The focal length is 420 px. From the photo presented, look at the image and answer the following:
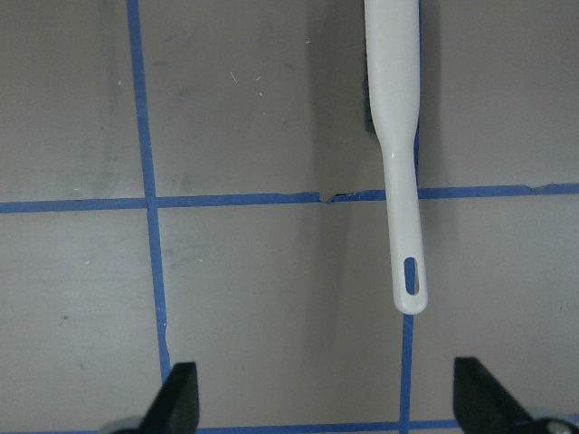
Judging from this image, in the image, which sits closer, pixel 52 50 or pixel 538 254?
pixel 52 50

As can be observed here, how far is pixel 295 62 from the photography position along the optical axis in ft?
1.18

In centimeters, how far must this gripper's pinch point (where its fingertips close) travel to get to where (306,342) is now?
25.8

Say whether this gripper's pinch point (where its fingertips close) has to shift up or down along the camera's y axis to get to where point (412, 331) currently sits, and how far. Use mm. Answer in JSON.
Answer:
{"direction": "down", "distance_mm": 52}

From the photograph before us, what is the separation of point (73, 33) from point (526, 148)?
404 mm

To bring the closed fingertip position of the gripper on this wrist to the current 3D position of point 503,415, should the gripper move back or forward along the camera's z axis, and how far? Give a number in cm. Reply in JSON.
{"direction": "back", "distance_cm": 4.9}

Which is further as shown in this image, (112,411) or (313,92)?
(112,411)

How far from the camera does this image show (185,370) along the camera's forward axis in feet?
0.45

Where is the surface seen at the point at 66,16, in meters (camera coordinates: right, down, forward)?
(-0.188, -0.169, 0.350)

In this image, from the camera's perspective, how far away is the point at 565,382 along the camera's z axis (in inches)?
16.61

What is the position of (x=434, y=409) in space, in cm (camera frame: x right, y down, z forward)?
(14.7, 19.4, 42.7)

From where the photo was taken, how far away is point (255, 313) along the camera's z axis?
0.40 metres

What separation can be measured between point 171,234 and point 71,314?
0.419 ft

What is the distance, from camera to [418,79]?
0.32 metres

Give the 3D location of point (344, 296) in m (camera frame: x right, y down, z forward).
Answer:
(0.051, 0.074, 0.402)

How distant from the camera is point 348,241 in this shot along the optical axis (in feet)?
1.28

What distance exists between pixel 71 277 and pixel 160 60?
21.7 centimetres

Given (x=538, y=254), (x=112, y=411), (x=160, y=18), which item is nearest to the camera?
(x=160, y=18)

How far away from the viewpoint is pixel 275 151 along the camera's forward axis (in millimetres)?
374

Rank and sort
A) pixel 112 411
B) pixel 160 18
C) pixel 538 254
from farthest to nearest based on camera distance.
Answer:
1. pixel 112 411
2. pixel 538 254
3. pixel 160 18

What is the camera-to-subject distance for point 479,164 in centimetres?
37.7

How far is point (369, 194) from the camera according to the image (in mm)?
382

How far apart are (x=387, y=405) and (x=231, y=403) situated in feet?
0.52

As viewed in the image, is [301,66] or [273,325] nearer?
[301,66]

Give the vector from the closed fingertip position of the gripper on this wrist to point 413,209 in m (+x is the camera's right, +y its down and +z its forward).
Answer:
(0.079, -0.065, 0.153)

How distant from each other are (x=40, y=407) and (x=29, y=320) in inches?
3.75

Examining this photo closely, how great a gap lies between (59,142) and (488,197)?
389mm
